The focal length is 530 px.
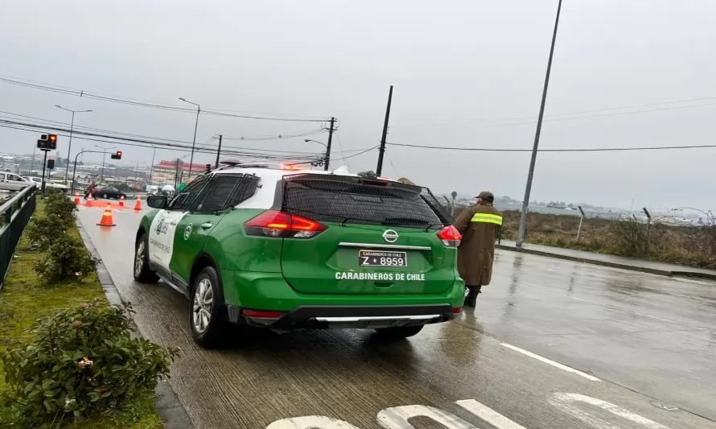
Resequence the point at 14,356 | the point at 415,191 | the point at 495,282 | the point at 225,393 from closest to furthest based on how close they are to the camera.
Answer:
the point at 14,356 → the point at 225,393 → the point at 415,191 → the point at 495,282

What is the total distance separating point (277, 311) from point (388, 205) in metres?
1.31

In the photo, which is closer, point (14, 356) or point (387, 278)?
point (14, 356)

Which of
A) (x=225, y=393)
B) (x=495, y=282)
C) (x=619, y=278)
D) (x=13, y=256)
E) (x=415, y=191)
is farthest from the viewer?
(x=619, y=278)

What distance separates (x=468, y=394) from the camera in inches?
162

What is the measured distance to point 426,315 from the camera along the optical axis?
4.50 metres

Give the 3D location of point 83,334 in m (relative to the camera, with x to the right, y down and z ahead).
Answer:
(-1.62, 0.71, 3.10)

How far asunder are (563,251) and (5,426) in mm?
22197

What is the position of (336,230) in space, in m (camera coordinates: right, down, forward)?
(-0.17, 0.13, 4.13)

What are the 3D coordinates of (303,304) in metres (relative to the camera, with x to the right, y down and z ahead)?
(-0.41, 0.69, 4.00)

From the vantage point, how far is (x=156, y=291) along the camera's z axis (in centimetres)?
692

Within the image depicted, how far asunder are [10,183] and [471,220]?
4084cm

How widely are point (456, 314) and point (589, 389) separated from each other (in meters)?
1.27

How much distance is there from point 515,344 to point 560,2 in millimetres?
22398

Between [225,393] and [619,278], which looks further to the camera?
[619,278]

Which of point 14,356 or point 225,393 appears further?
point 225,393

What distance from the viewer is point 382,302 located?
14.0 ft

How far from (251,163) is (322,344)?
2128mm

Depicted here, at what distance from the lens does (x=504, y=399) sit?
13.4 feet

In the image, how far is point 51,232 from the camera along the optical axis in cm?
925

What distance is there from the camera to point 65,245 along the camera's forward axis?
6.69m

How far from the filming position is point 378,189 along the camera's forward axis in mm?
4574

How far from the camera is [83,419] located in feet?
9.65
